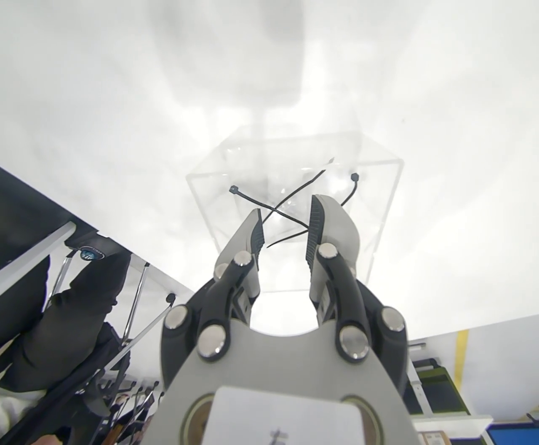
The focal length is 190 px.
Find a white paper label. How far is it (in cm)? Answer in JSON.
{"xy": [242, 416], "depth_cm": 4.4}
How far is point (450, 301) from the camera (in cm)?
22.1
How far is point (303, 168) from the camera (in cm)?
12.6
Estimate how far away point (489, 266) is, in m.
0.183
